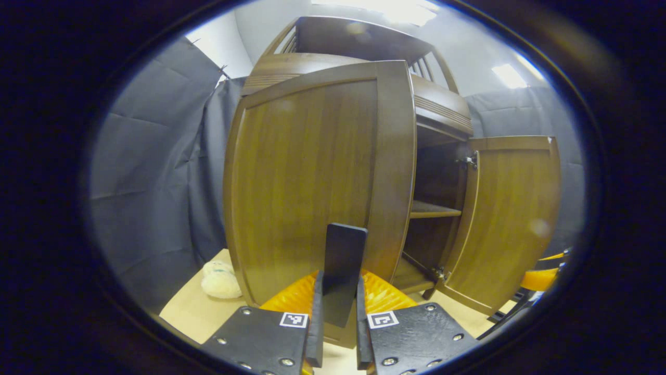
the surface at <242, 116> observed depth = 17 cm
the surface at <305, 308> observed depth = 8 cm
